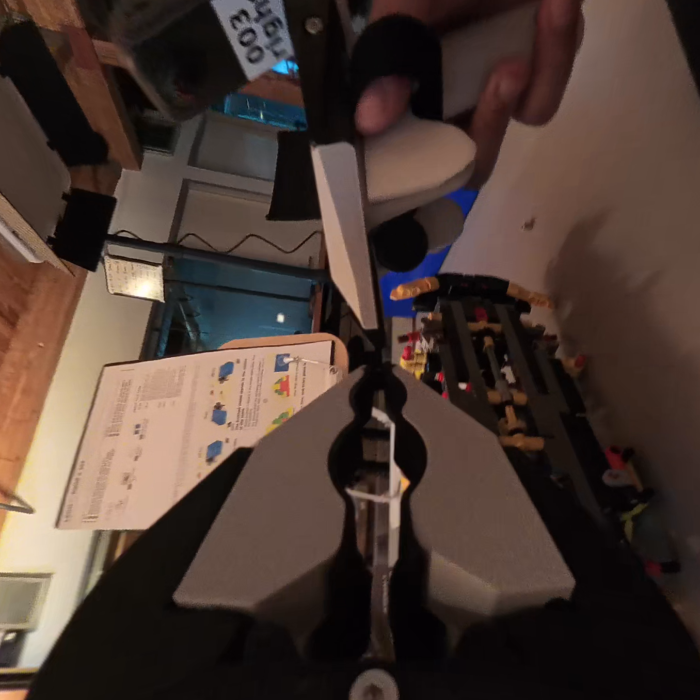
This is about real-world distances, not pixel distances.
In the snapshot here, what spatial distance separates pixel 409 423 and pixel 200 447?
0.607 m

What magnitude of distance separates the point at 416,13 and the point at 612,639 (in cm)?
20.3

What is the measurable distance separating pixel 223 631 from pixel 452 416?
0.068 meters

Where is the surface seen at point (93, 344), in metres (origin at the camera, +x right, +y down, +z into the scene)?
(-2.422, 0.004, 4.267)

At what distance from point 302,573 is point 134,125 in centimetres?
643.1

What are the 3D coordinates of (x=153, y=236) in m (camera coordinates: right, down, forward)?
(-2.068, -1.142, 4.898)

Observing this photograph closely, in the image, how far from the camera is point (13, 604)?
3.141 metres

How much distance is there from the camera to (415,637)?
0.309 metres

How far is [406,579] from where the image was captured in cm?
34.0

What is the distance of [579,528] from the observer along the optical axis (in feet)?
0.225

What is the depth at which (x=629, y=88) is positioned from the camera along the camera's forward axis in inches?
10.55

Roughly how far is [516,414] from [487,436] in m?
0.156

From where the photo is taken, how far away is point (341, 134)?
0.157 meters

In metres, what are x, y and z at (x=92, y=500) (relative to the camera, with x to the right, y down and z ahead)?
(-0.398, 0.243, 0.660)

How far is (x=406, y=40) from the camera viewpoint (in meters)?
0.156

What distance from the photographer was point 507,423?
225mm

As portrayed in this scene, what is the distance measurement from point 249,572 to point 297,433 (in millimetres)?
38

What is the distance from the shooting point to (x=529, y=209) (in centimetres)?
37.2
